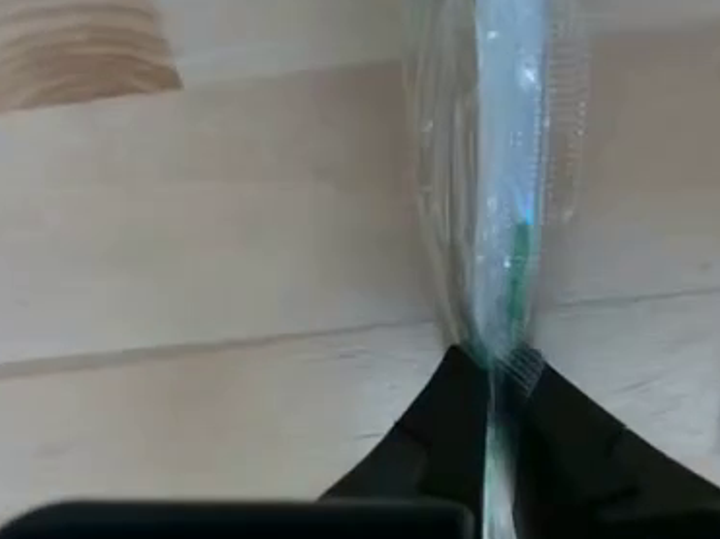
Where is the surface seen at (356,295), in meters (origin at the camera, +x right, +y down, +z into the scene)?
(0.000, 0.004, 0.100)

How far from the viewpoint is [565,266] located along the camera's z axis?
0.094 m

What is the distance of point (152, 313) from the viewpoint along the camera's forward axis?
0.106 metres

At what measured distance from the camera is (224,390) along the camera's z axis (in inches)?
4.51

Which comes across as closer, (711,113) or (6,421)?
(711,113)

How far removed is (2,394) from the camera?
0.391ft

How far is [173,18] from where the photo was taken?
79mm

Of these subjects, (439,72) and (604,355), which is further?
(604,355)

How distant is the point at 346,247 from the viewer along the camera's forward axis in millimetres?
95

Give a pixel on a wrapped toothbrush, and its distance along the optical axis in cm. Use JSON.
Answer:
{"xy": [503, 148], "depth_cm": 8.2}

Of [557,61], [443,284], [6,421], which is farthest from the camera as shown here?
[6,421]

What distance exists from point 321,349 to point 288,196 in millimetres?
29

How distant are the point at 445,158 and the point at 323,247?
2.4 cm

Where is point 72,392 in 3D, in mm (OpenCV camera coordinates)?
(-50, 22, 118)

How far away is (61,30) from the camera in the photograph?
0.081m

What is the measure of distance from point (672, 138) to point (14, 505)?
14.3 centimetres

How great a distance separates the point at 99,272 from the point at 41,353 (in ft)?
0.072

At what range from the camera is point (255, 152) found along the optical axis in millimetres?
88
